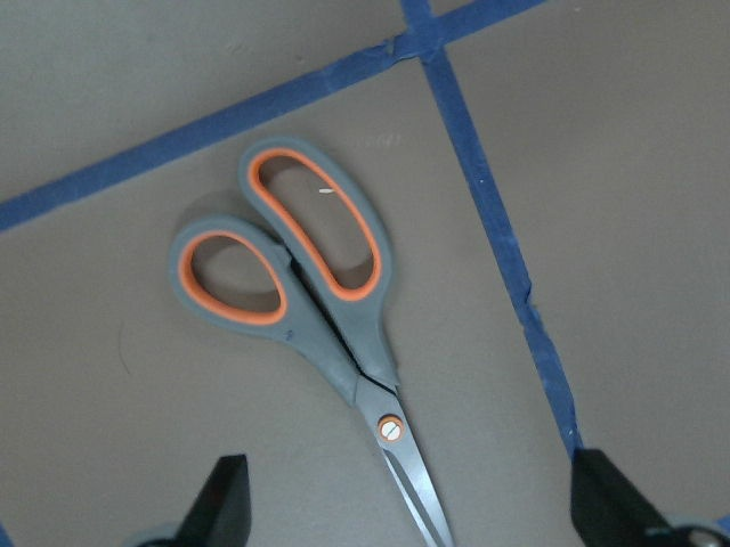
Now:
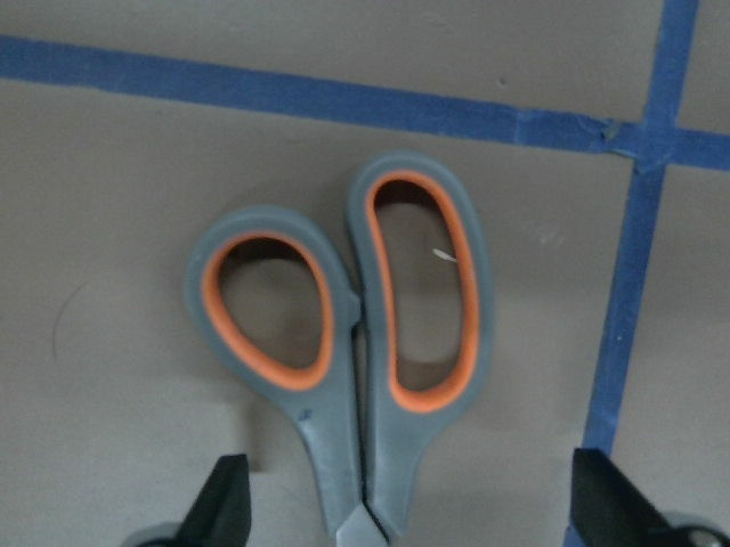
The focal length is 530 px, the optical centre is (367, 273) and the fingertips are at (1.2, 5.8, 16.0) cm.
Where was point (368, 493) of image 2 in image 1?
[360, 366]
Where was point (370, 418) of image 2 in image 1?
[332, 318]
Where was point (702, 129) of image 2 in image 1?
[454, 7]
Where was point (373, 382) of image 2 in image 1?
[320, 294]
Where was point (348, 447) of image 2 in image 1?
[329, 342]
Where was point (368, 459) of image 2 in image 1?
[347, 344]
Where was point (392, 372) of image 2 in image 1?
[331, 281]
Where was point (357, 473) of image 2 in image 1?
[345, 356]
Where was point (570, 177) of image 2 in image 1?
[381, 93]
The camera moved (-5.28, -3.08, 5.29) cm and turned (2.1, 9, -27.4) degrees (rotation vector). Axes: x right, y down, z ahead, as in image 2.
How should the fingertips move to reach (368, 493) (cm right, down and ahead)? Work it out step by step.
In image 1: (360, 366)
Lens distortion: small
Corrected for the turn = (360, 366) rotated by (-2.1, -9, 27.4) degrees = (230, 354)
Disparity in y = 354 − 493 = -139 px
Pixels from centre = 354 − 273 = 81 px
Depth = (focal length × move down − pixels from centre × move ahead) / disparity = (530 × (-3.08) − 81 × 5.29) / (-139) = (-1632.4 − 428.49) / (-139) = -2060.89 / (-139) = 14.8 cm
Right of the camera = (x − centre x) × depth / focal length = (368 − 367) × 14.8 / 530 = 0.0 cm
Down from the camera = (y − centre y) × depth / focal length = (493 − 273) × 14.8 / 530 = 6.1 cm
Offset = (right, down, depth) − fingertips = (0.0, 6.1, 14.8) − (1.2, 5.8, 16.0) = (-1.2, 0.3, -1.2) cm
Would the fingertips close on that exact spot? yes
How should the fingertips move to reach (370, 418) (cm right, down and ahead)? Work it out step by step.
In image 1: (332, 318)
Lens distortion: small
Corrected for the turn = (332, 318) rotated by (-2.1, -9, 27.4) degrees = (228, 297)
Disparity in x = 228 − 370 = -142 px
Pixels from centre = 228 − 367 = -139 px
Depth = (focal length × move right − pixels from centre × move ahead) / disparity = (530 × (-5.28) − (-139) × 5.29) / (-142) = (-2798.4 − (-735.31)) / (-142) = -2063.09 / (-142) = 14.5 cm
Right of the camera = (x − centre x) × depth / focal length = (370 − 367) × 14.5 / 530 = 0.1 cm
Down from the camera = (y − centre y) × depth / focal length = (418 − 273) × 14.5 / 530 = 4.0 cm
Offset = (right, down, depth) − fingertips = (0.1, 4.0, 14.5) − (1.2, 5.8, 16.0) = (-1.1, -1.8, -1.5) cm
Would the fingertips close on that exact spot? no
